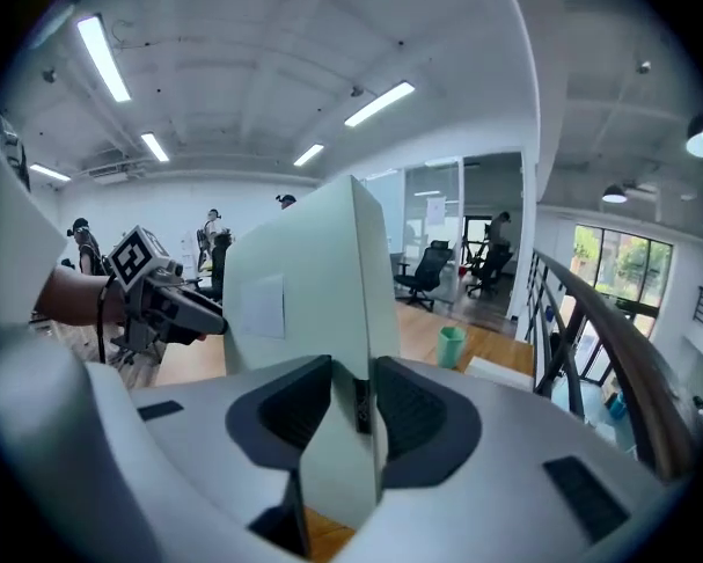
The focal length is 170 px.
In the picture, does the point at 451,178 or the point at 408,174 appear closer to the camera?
the point at 451,178

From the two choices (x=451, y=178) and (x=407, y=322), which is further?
(x=451, y=178)

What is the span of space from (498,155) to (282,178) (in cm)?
508.0

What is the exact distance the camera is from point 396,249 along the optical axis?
3346 millimetres

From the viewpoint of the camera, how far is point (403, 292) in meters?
3.277

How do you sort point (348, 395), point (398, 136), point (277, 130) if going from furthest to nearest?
point (277, 130) > point (398, 136) > point (348, 395)

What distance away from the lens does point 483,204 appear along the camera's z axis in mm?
3759

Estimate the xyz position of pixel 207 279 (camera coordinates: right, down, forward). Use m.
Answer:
(-1.934, 0.001, 1.969)

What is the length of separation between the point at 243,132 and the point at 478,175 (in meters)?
6.098

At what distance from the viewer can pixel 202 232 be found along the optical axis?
8.248 feet

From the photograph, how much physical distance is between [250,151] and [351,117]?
137.50 inches

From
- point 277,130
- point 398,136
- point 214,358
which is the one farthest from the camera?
point 277,130

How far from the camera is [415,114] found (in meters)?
2.305

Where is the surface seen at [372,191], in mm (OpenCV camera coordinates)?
(459, -1980, 3543)

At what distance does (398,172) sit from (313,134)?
2388mm

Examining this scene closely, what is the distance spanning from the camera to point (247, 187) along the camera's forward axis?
4.004 metres

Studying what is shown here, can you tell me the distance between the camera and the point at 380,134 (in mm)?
2988

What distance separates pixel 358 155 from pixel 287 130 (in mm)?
1837

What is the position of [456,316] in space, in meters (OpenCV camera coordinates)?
(1.531, 0.531, 2.297)

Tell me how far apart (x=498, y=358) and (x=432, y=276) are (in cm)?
205.1

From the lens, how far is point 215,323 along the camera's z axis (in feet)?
0.642

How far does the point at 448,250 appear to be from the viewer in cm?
236.4
